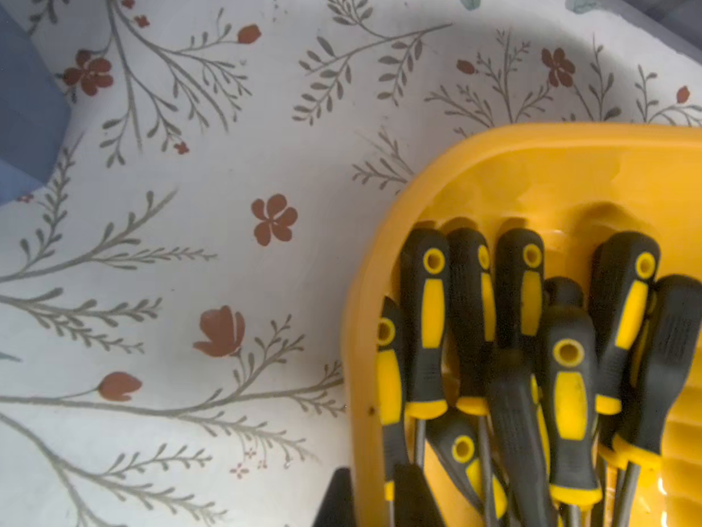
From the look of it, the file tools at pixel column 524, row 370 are twelve centimetres from the camera.
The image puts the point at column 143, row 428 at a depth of twelve centimetres.
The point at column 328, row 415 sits thirteen centimetres from the camera.
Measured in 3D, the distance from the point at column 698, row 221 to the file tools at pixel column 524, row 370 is eight centimetres.
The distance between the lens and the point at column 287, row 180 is fourteen centimetres.
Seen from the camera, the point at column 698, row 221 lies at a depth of thirteen centimetres.
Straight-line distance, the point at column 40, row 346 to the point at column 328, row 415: nine centimetres.
